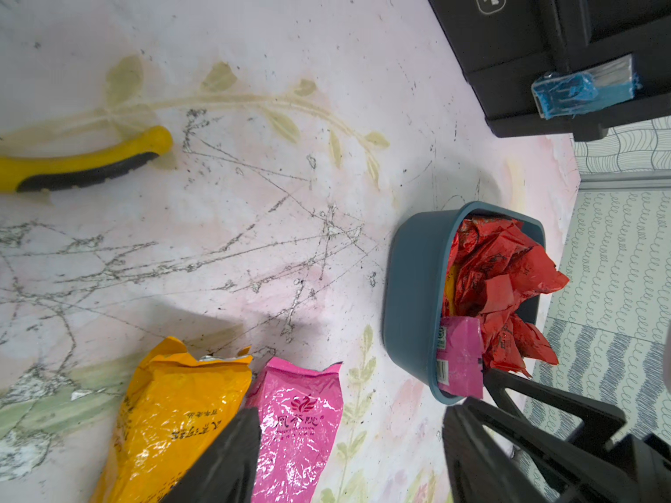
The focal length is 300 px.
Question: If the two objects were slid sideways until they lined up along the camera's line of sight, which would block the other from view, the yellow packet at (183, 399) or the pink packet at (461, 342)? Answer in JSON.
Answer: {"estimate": "the yellow packet"}

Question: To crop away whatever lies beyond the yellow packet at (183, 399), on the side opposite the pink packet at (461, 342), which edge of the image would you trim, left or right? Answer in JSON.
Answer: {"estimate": "left"}

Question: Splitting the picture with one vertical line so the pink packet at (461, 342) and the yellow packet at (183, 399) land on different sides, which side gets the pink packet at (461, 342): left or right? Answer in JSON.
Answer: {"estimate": "right"}

